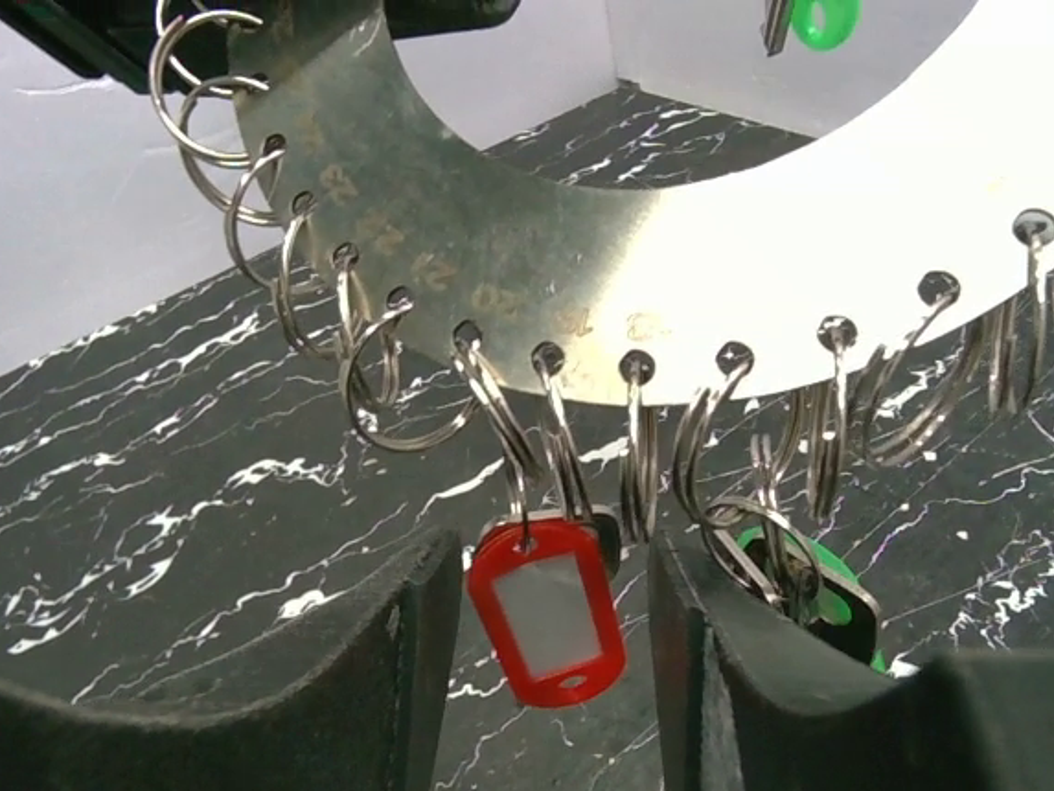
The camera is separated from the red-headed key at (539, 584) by 11.8 centimetres.
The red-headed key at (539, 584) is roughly 2.0 centimetres across.
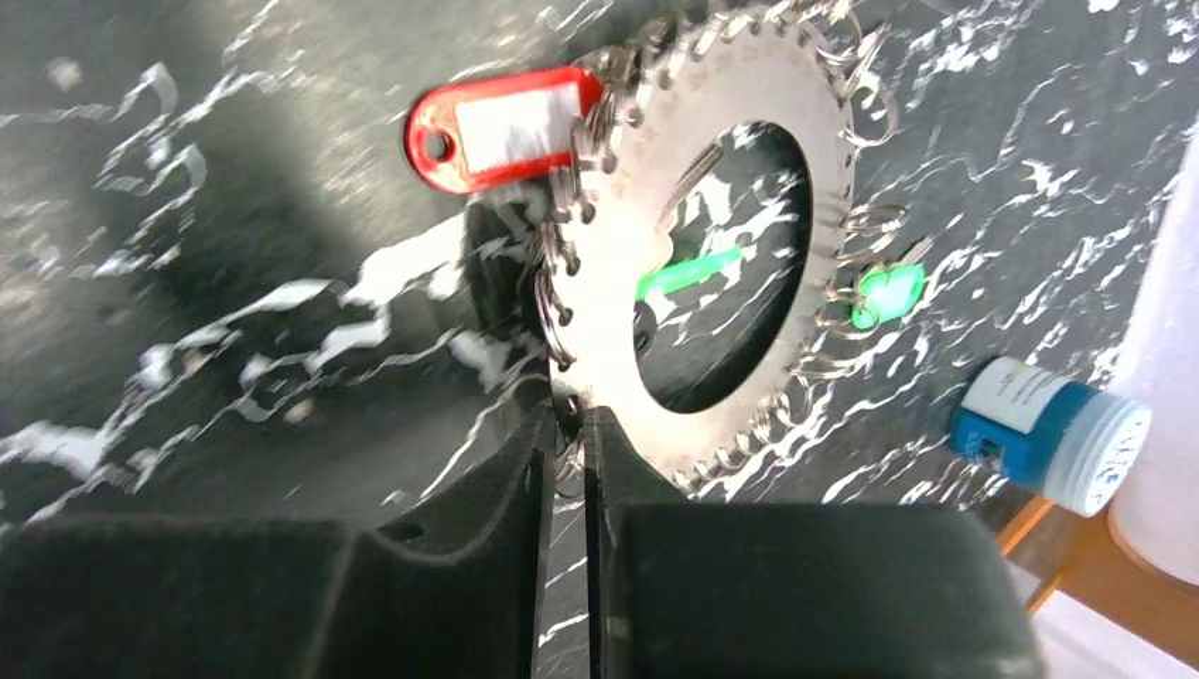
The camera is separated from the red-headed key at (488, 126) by 13.1 centimetres.
